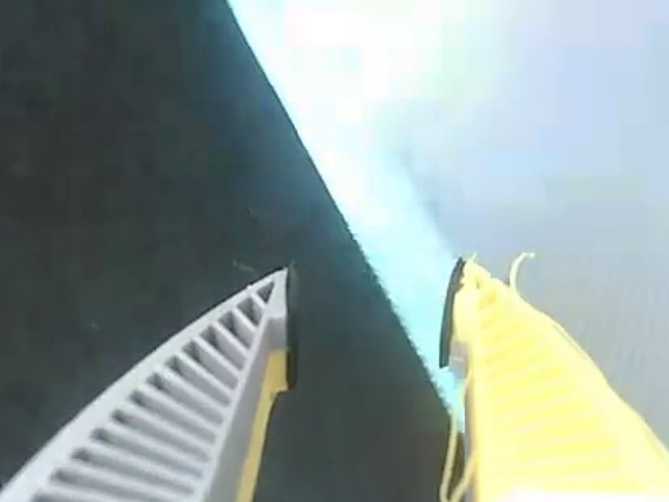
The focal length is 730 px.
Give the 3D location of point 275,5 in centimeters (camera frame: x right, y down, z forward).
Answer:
(-1.8, -7.4, 21.7)

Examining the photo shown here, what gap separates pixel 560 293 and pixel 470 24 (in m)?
0.082

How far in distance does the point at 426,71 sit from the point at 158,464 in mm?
146

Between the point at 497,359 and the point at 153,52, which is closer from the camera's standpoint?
the point at 497,359

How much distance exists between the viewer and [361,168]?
0.662ft

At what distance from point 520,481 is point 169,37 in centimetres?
17.7

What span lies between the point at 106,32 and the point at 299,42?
0.195 ft

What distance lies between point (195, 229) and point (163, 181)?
1.7 centimetres

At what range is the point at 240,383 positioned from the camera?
0.103 meters

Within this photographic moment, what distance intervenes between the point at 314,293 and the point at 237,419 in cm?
10.5

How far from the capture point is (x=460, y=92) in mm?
200

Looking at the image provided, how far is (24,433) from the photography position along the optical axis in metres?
0.202

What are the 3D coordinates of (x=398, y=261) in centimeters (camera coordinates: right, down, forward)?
(1.7, 0.3, 19.6)

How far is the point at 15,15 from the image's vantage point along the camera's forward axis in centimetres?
22.5

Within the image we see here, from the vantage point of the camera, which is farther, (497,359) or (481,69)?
(481,69)

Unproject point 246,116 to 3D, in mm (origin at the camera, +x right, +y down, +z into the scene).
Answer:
(-26, -39, 213)

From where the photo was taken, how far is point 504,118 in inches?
7.69

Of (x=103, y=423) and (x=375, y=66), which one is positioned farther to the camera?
(x=375, y=66)

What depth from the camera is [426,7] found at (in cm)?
21.0

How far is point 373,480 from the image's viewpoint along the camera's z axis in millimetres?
196

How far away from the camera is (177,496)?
8.4 centimetres
